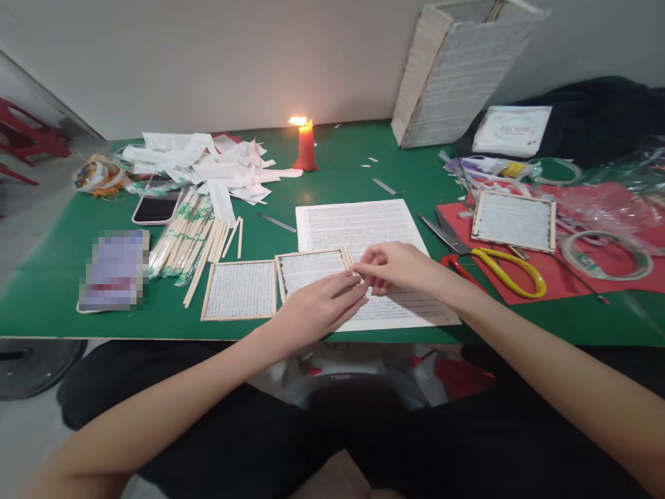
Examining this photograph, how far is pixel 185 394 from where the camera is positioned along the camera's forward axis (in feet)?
0.633

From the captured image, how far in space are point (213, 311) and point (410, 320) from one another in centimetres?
25.7

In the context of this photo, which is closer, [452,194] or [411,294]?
[411,294]

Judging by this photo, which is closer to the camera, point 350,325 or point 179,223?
point 350,325

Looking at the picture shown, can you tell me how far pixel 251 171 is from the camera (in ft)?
1.368

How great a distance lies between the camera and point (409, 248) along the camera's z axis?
0.263 meters

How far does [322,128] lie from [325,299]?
1.717ft

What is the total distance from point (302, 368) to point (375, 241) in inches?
34.87

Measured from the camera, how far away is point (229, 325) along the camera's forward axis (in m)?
0.279

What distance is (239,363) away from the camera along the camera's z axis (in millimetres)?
213

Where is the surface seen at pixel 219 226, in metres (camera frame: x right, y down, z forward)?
(-0.192, -0.053, 0.352)

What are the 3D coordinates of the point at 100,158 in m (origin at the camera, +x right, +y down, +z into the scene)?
(-0.473, -0.247, 0.389)

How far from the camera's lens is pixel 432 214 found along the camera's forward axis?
1.248ft

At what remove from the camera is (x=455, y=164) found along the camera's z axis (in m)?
0.428

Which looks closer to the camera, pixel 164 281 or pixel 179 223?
pixel 164 281

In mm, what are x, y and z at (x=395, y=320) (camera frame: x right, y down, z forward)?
(77, 117, 287)

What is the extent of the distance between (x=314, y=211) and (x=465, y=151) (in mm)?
326

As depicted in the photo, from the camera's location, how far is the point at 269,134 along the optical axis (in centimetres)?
48.7

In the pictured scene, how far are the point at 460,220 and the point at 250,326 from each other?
37.8 cm

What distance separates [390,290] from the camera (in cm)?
30.2

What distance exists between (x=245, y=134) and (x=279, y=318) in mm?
544
